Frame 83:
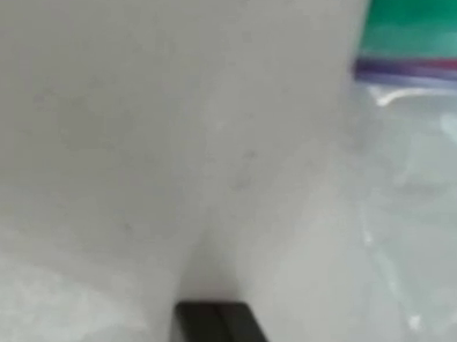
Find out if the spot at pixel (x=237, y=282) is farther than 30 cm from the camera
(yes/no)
No.

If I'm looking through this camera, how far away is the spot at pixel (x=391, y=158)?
16.2 cm.

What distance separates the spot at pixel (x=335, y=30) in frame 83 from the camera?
14.8 cm.

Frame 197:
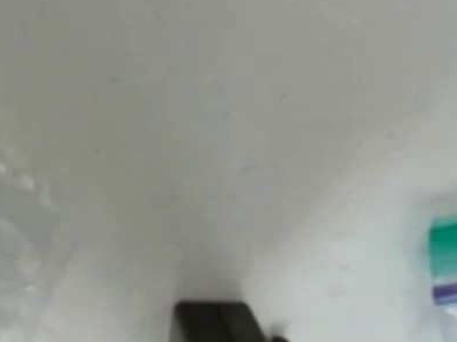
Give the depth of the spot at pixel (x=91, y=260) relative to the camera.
15.9 cm.

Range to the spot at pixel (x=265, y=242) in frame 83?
16.5 cm.

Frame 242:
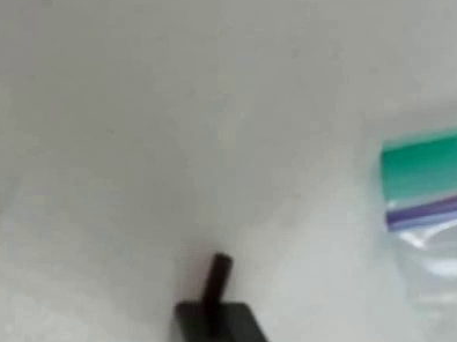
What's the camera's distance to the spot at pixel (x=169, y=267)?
16.6 cm.

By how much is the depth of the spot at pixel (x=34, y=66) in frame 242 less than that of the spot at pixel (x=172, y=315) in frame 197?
2.4 cm.

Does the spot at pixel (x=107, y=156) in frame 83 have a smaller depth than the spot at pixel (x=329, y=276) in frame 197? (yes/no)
Yes.

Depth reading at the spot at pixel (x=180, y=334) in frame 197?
15.6 cm.

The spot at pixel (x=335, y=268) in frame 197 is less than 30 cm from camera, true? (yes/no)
Yes.

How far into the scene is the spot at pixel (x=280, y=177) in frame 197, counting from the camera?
16.1 cm.

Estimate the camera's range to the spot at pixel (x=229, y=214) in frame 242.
16.4 cm.

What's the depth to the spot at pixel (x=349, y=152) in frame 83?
16.0 cm.

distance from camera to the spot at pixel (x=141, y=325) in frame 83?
16.7 cm.

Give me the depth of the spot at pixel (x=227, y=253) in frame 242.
16.8 cm.

